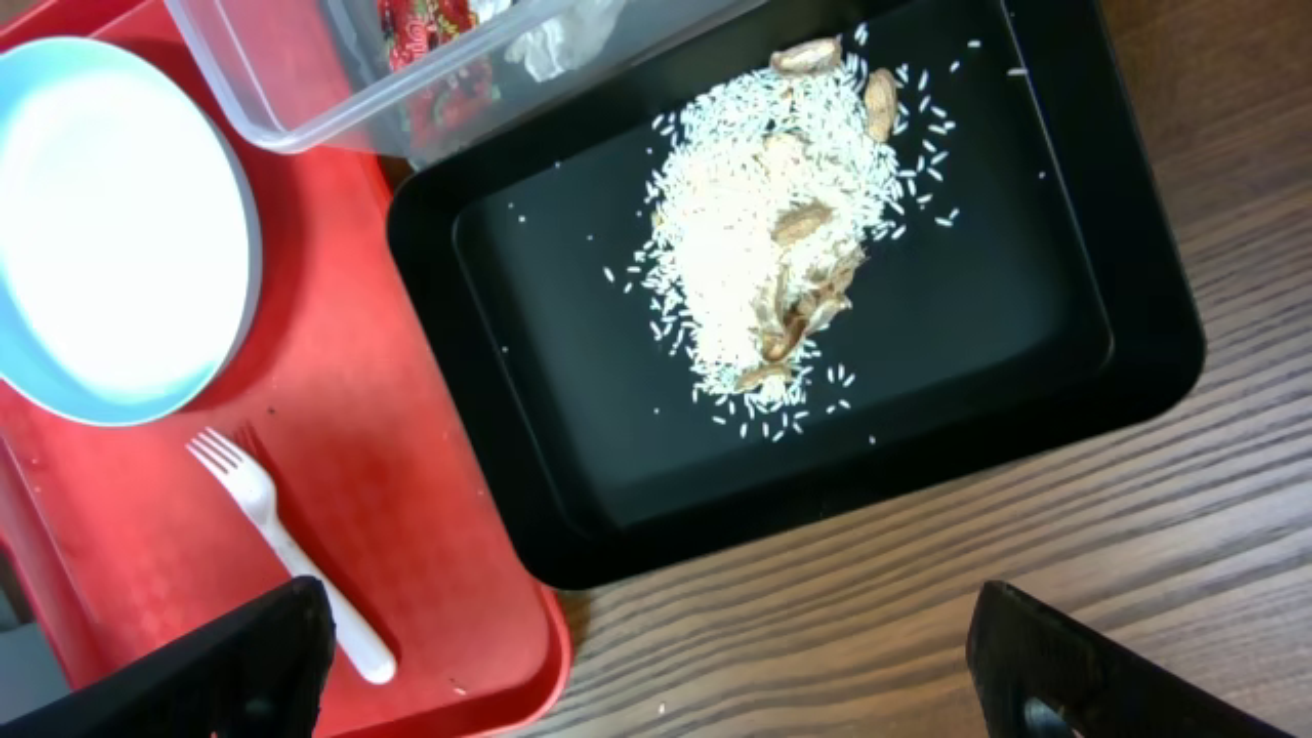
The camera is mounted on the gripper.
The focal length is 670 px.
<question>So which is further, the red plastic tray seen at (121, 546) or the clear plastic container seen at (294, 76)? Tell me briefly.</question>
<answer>The red plastic tray is deeper.</answer>
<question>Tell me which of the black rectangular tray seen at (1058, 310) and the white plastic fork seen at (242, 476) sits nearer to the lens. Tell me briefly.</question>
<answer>It looks like the black rectangular tray is nearer.</answer>
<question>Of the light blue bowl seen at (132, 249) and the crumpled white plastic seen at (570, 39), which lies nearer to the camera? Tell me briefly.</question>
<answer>The crumpled white plastic, by the look of it.</answer>
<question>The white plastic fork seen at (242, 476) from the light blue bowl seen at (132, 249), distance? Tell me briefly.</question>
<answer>Estimated: 12.8 cm.</answer>
